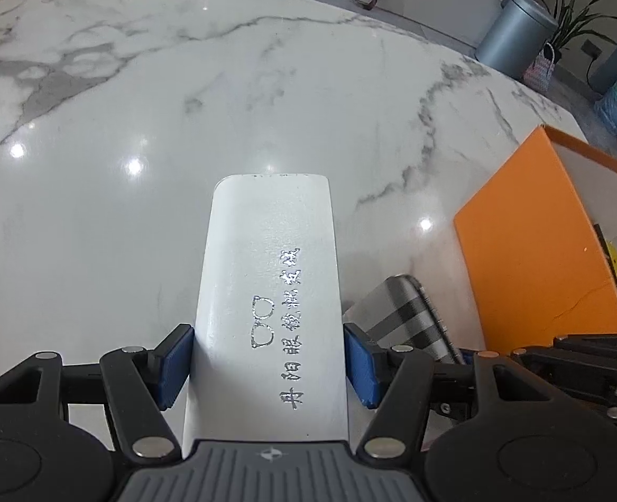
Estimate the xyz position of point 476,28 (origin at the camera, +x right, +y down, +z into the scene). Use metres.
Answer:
(0.807, -1.018, 1.511)

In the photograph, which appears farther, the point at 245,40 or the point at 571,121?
the point at 571,121

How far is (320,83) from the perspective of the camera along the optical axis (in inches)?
13.85

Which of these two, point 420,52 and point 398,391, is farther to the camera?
point 420,52

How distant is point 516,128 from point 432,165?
0.701ft

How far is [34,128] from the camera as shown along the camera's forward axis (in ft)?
0.756

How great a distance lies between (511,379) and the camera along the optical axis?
83 millimetres

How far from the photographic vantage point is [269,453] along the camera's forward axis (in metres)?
0.061

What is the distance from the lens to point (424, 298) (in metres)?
0.185

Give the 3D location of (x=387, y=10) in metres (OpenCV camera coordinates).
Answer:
(0.368, -1.042, 1.476)

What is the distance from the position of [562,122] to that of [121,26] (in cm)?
65.5

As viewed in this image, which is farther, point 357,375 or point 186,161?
point 186,161

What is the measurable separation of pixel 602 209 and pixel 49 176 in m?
0.493

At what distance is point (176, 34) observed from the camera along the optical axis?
0.329 metres

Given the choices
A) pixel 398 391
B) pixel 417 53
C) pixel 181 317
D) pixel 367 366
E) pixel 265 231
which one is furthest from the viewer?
pixel 417 53

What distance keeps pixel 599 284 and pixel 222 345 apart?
0.199 metres

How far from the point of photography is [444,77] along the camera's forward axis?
0.449 metres

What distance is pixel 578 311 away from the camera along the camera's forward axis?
7.48 inches

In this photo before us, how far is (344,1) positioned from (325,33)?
1262mm

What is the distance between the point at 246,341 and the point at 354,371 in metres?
0.038

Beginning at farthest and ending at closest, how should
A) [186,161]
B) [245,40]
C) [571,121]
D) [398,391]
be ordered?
[571,121], [245,40], [186,161], [398,391]

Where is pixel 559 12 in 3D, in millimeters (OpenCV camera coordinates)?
(1347, -1201, 1462)

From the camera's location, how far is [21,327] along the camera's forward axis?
17.0 centimetres
